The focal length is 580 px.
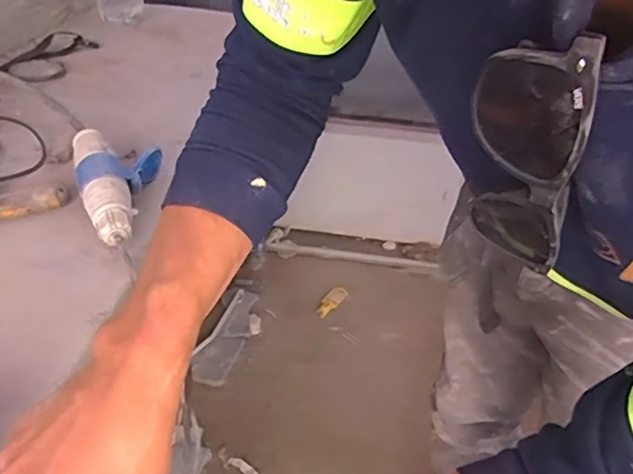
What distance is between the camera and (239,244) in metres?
0.38

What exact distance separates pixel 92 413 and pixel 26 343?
0.22m

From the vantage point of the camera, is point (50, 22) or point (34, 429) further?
point (50, 22)

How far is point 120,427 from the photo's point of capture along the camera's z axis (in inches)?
12.32

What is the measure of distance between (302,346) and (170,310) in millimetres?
1235

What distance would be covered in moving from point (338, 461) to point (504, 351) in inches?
25.73

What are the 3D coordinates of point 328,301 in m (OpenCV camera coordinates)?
(0.034, 0.187, 1.680)

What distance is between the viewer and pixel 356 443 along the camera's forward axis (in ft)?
4.21

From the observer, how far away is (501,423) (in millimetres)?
800

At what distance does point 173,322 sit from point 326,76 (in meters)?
0.19

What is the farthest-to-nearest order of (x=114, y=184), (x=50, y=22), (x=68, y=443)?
1. (x=50, y=22)
2. (x=114, y=184)
3. (x=68, y=443)

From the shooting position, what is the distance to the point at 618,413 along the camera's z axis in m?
0.28

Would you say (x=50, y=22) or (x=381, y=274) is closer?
(x=50, y=22)

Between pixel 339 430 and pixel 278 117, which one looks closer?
pixel 278 117

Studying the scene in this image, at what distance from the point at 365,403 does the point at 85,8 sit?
1.10 meters

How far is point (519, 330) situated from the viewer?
27.65 inches

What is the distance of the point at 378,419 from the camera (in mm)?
1337

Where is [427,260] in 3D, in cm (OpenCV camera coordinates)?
(34.8, 7.3, 181.2)

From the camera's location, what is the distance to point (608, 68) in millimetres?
202

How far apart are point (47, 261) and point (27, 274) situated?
26mm

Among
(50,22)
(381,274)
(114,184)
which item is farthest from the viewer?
(381,274)

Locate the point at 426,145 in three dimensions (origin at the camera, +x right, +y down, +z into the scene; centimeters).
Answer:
(32.8, -27.2, 172.4)

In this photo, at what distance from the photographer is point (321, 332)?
1.59 metres
